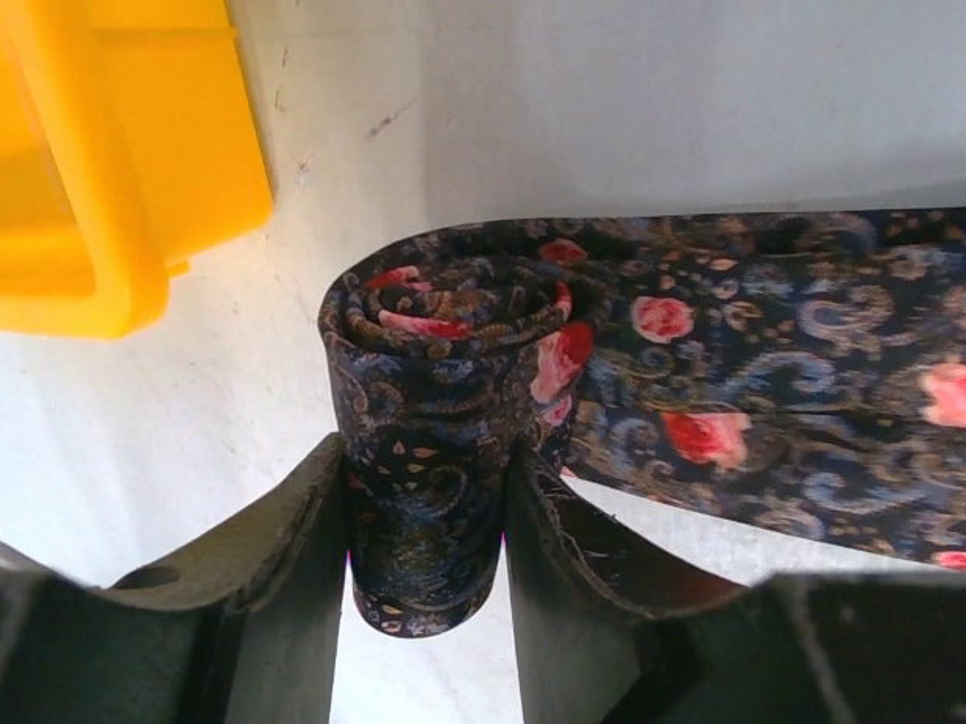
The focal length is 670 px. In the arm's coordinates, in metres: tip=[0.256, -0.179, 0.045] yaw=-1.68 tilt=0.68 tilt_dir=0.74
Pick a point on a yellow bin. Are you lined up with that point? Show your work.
Yellow bin: at (19, 163)
Spot straight below the gripper: (504, 389)
Error right in the image ≈ -0.213 m
Error up in the image ≈ 0.043 m
Image right, in the arm's axes = (cos(yaw), sin(yaw)) = (cos(-1.68), sin(-1.68)) = (-0.109, -0.994)
Image up, in the arm's axes = (-sin(yaw), cos(yaw)) = (0.994, -0.109)
Move = error right × image right + error up × image up = -0.213 × (-0.109, -0.994) + 0.043 × (0.994, -0.109) = (0.066, 0.207) m
New position = tip + move = (0.256, -0.179) + (0.066, 0.207) = (0.322, 0.028) m
Length of the move = √(0.066² + 0.207²) = 0.217 m
Lined up (within 0.02 m)? 0.217 ≥ 0.02, so no
